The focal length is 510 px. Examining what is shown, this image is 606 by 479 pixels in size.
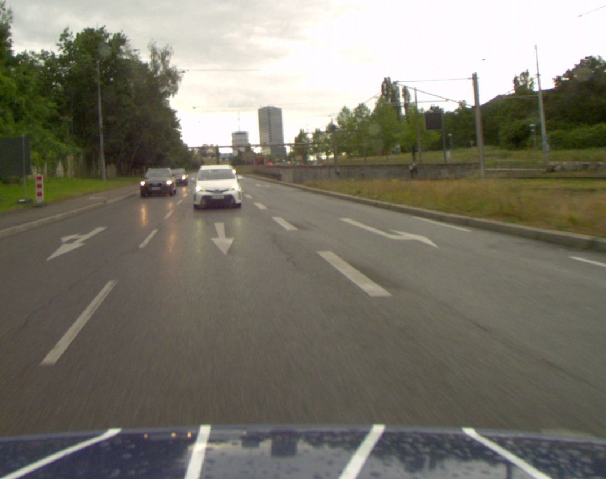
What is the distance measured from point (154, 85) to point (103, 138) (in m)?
20.3

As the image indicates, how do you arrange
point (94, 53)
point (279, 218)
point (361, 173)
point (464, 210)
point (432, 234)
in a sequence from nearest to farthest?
1. point (432, 234)
2. point (464, 210)
3. point (279, 218)
4. point (94, 53)
5. point (361, 173)

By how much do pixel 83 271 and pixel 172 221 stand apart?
726cm

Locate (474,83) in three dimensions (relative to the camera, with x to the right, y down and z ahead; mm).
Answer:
(9814, -9445, 32167)

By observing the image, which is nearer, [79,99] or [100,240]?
[100,240]

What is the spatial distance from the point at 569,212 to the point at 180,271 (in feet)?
26.7

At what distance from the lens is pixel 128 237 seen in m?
11.6

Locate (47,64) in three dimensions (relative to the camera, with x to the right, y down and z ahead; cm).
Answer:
(-2721, -1825, 4845)

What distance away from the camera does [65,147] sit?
1488 inches

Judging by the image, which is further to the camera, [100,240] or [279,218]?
[279,218]

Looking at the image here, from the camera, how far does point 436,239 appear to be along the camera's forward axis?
38.0 ft

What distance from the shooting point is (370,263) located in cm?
903

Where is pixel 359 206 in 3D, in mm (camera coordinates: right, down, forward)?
(1829, -1266, 19498)

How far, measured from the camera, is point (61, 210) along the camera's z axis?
716 inches

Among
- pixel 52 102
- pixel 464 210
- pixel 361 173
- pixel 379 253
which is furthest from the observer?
pixel 361 173

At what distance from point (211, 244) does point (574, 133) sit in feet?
247

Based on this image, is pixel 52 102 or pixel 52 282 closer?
pixel 52 282

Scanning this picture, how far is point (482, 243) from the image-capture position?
11.1m

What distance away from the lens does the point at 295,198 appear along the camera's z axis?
2510cm

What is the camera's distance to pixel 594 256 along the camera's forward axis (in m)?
9.19

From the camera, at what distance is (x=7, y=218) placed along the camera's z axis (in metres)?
15.5

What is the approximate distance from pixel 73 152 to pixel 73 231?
103 ft

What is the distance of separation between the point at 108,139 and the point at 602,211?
4231 centimetres
